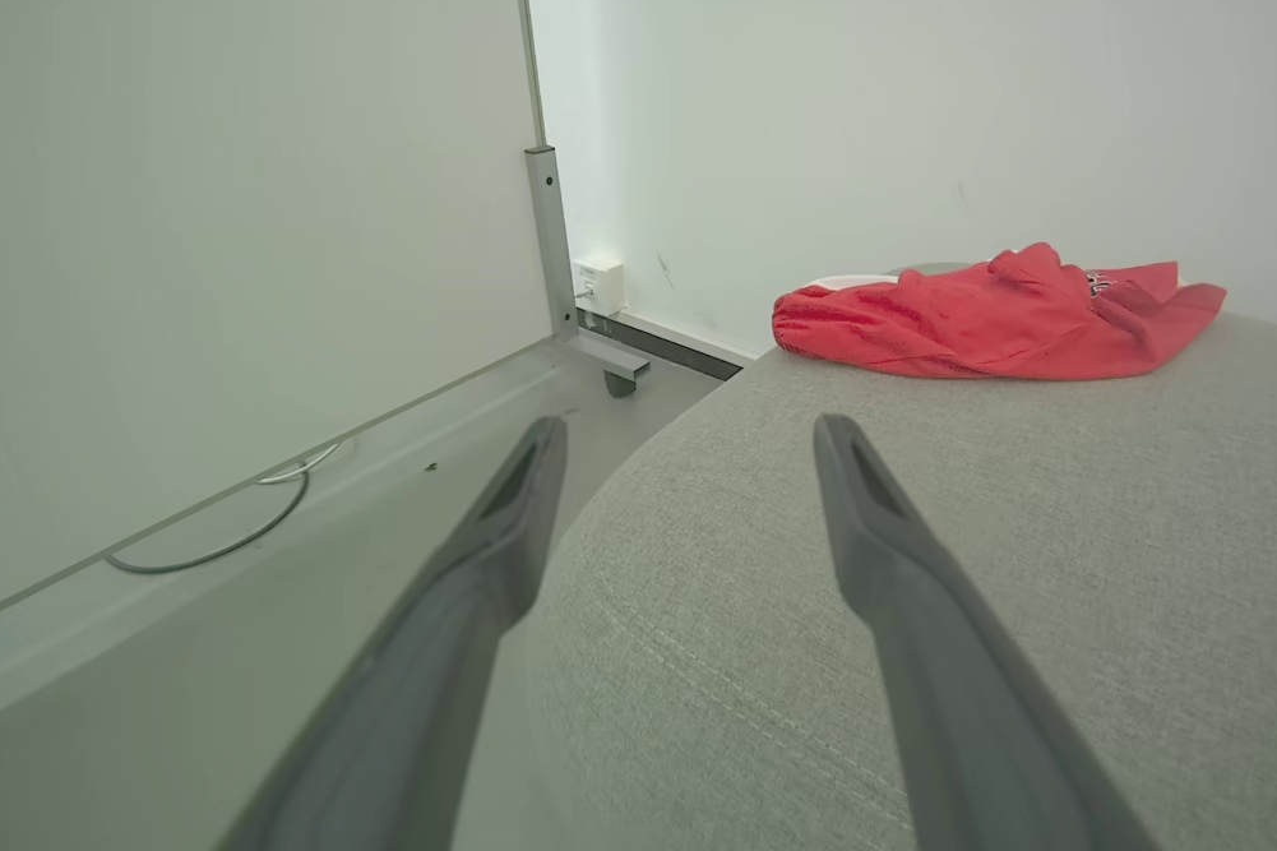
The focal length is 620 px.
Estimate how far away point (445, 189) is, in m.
0.828
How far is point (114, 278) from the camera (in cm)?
60.4
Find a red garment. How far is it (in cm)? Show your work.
Location: (1025, 317)
Edge pixels: (775, 306), (1215, 315)
Apparent span = √((1215 − 775)² + (315 − 306)²) = 440 px
Actual span ≈ 30.1 cm
Depth = focal length × actual span ÷ apparent span = 620 × 30.1 ÷ 440 = 42.4 cm
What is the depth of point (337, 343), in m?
0.790
